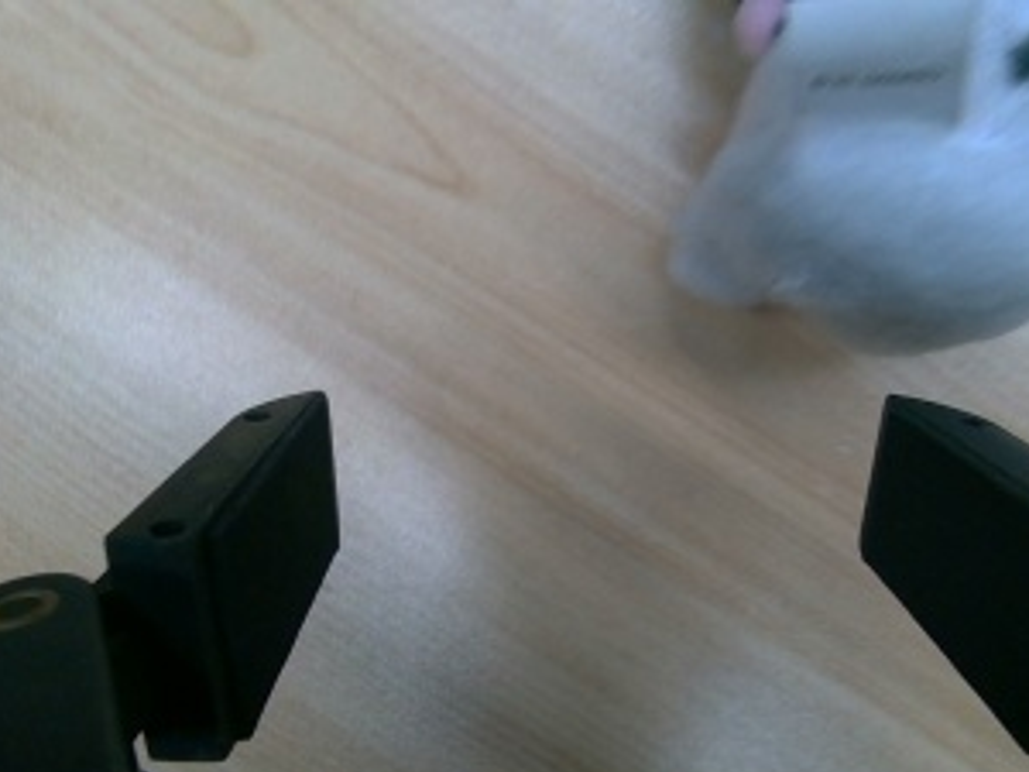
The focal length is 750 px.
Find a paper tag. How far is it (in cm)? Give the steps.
Position in the image: (872, 53)
Opposite edges: (787, 63), (965, 63)
Apparent size = 965 - 787 = 178 px
Real size ~ 1.7 cm
Distance from the camera = focal length * real size / apparent size = 750 * 1.7 / 178 = 7.2 cm
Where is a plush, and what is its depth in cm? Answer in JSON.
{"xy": [883, 217], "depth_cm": 8.7}
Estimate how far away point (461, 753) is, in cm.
14.5
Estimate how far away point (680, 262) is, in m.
0.130
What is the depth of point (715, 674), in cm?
14.2
